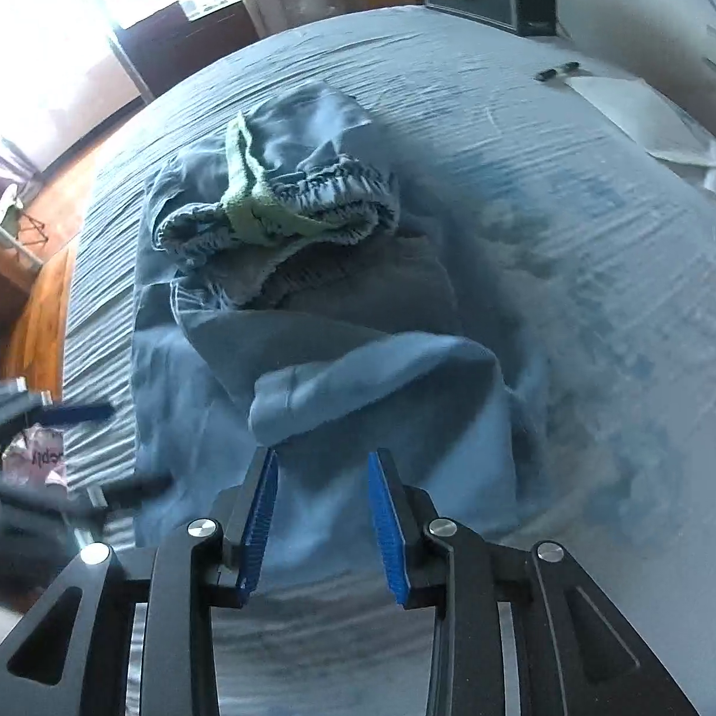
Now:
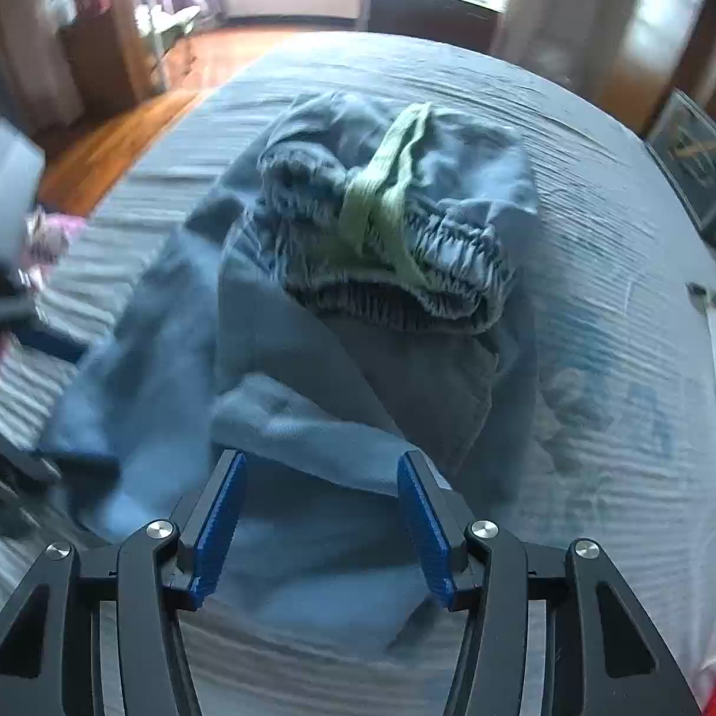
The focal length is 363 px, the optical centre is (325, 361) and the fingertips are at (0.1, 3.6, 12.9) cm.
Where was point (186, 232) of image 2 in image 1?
[141, 333]
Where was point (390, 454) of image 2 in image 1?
[393, 349]
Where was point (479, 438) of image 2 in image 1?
[458, 295]
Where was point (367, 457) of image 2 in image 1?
[379, 362]
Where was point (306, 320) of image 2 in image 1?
[268, 315]
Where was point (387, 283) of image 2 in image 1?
[303, 247]
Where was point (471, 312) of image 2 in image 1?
[376, 219]
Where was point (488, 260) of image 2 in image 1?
[358, 176]
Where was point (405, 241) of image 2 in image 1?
[291, 209]
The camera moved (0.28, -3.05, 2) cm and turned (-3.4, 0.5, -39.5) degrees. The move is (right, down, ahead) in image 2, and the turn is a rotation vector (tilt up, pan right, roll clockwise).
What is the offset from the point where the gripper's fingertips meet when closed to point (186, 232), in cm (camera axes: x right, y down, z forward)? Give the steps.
In image 1: (141, 333)
Lens distortion: too large to triangulate
Estimated depth ≈ 21.6 cm
Right of the camera ≈ -9.2 cm
Down from the camera ≈ -8.5 cm
From the fingertips = (right, down, depth) - fingertips = (-9.2, -8.5, 21.6) - (0.1, 3.6, 12.9) = (-9.3, -12.1, 8.7) cm
Would the fingertips close on that exact spot? no
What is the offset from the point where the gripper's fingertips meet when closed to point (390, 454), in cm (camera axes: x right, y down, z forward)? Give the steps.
In image 1: (393, 349)
Lens distortion: small
Corrected for the turn = (393, 349) rotated by (3.4, -0.5, 39.5) degrees = (389, 374)
Shift in y = 374 - 454 = -80 px
Pixels from centre = 374 - 361 = 13 px
Depth = (focal length × move down - pixels from centre × move ahead) / shift = (363 × (-3.05) - 13 × 2) / (-80) = (-1107.15 - 26) / (-80) = -1133.15 / (-80) = 14.2 cm
Right of the camera ≈ 2.7 cm
Down from the camera ≈ 3.8 cm
From the fingertips = (right, down, depth) - fingertips = (2.7, 3.8, 14.2) - (0.1, 3.6, 12.9) = (2.6, 0.2, 1.3) cm
Would the fingertips close on that exact spot? maybe
